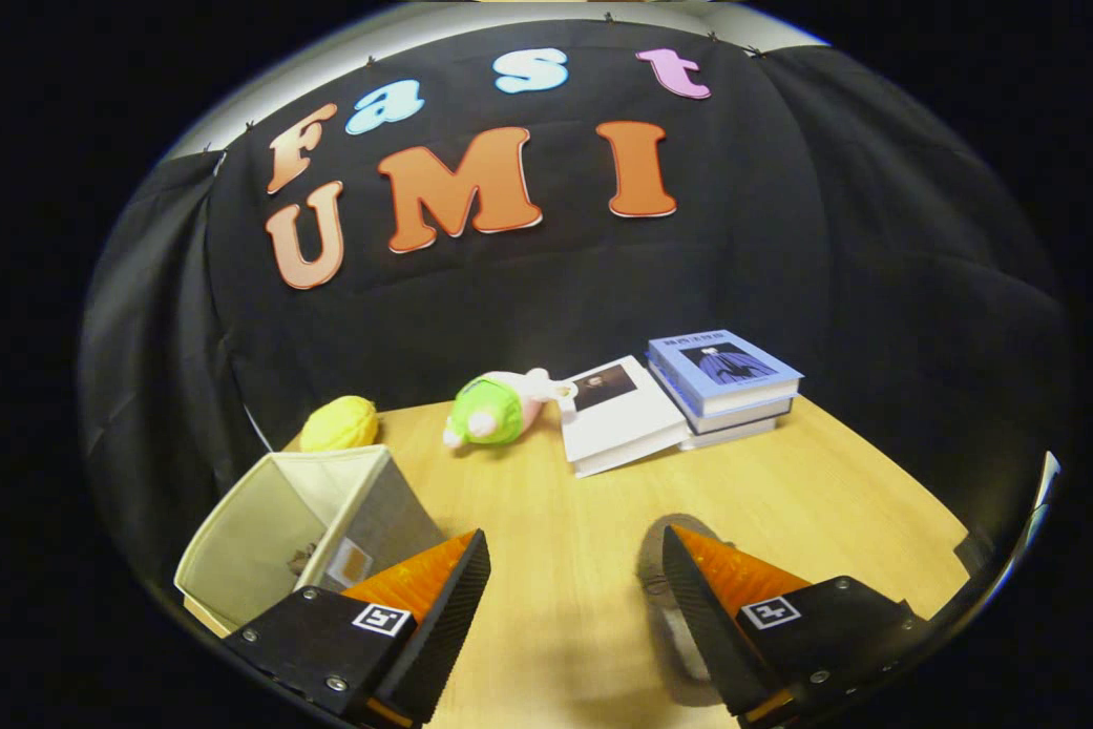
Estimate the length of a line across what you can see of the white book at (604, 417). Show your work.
Real size ~ 15.8 cm
Edges: (562, 433), (666, 395)
Size in pixels = sqrt((666 - 562)**2 + (433 - 395)**2) = 111 px
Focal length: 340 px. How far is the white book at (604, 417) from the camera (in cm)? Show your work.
Distance from the camera = focal length * real size / size in pixels = 340 * 15.8 / 111 = 48.4 cm
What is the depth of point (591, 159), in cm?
57.6
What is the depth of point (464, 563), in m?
0.106
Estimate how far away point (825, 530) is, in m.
0.252
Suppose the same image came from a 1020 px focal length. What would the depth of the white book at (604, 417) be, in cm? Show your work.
Distance from the camera = focal length * real size / size in pixels = 1020 * 15.8 / 111 = 145.2 cm
